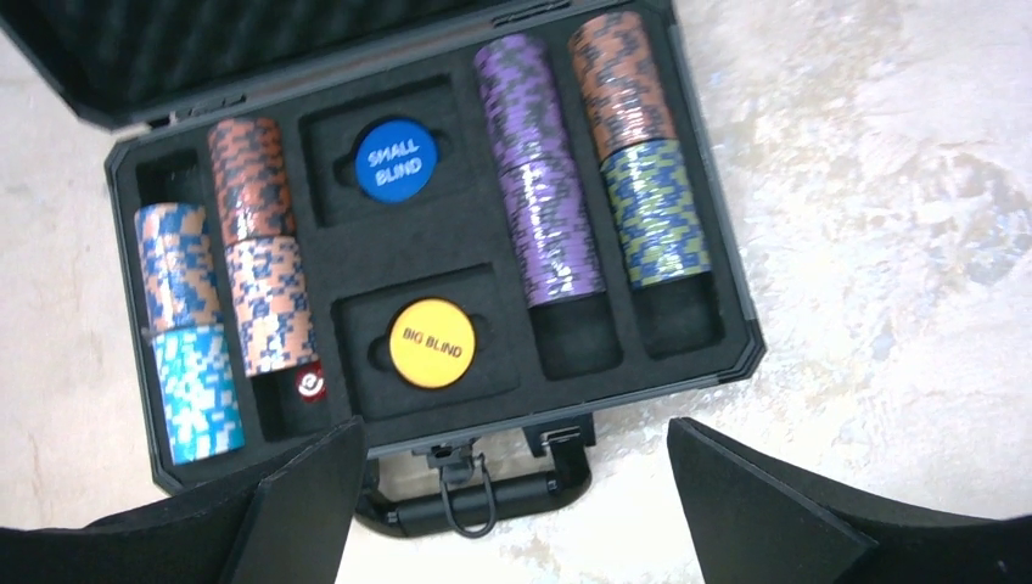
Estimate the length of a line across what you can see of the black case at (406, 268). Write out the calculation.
Actual size ≈ 33.8 cm
Endpoints: (123, 268), (741, 268)
Size in pixels = 741 - 123 = 618 px
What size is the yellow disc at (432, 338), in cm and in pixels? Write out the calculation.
Actual size ≈ 4.9 cm
Endpoints: (432, 298), (432, 388)
Size in pixels = 388 - 298 = 90 px
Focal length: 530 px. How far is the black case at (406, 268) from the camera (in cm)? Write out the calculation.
Distance from the camera = focal length · actual size / size in pixels = 530 · 33.8 / 618 = 29.0 cm
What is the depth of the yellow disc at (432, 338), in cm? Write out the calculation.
Distance from the camera = focal length · actual size / size in pixels = 530 · 4.9 / 90 = 28.9 cm
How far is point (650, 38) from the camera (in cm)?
27.1
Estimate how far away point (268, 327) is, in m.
0.268
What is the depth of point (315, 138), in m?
0.302
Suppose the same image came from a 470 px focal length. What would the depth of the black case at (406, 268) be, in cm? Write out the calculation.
Distance from the camera = focal length · actual size / size in pixels = 470 · 33.8 / 618 = 25.7 cm
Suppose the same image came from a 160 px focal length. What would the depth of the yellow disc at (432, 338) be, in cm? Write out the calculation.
Distance from the camera = focal length · actual size / size in pixels = 160 · 4.9 / 90 = 8.7 cm
